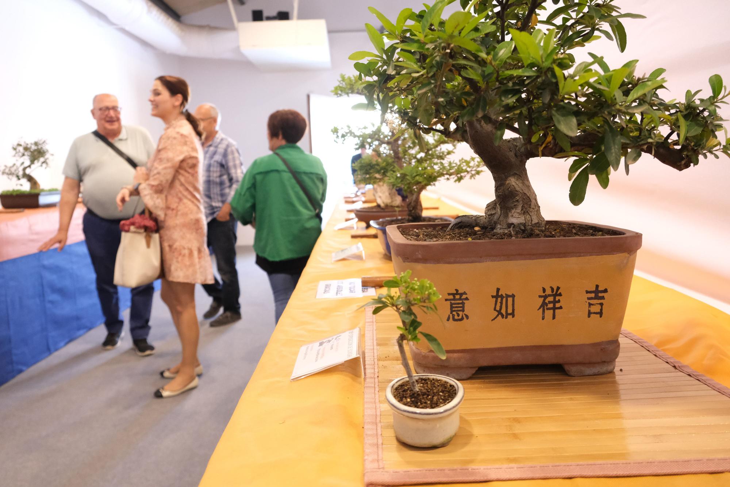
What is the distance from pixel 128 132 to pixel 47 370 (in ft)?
4.46

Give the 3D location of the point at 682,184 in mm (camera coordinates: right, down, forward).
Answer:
(779, -146, 1099)

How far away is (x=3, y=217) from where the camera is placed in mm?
2273

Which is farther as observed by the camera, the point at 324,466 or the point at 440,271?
the point at 440,271

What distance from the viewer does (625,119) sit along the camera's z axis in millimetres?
587

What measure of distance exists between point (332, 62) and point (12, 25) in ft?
12.5

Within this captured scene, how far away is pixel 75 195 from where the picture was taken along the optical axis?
2340 millimetres

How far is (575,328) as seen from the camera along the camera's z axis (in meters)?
0.69

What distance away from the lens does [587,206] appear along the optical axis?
4.77 ft

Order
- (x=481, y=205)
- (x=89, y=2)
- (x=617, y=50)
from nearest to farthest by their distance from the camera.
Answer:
(x=617, y=50)
(x=481, y=205)
(x=89, y=2)

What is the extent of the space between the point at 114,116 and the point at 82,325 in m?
1.39

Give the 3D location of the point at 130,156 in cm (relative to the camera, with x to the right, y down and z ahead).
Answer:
(-127, -47, 241)

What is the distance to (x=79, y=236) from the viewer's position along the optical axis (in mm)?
2848

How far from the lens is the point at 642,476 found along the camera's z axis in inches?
19.1

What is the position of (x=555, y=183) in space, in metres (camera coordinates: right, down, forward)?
(0.71, -0.22, 1.67)

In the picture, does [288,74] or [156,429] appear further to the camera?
[288,74]

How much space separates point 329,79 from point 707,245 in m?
5.80

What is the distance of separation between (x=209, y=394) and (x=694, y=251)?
1999 mm

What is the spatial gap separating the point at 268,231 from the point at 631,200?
4.64 ft

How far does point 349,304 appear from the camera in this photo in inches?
44.4

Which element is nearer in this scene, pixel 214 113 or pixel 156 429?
pixel 156 429

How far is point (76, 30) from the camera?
3.88 metres

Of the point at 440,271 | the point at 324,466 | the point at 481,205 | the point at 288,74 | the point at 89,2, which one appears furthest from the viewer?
the point at 288,74
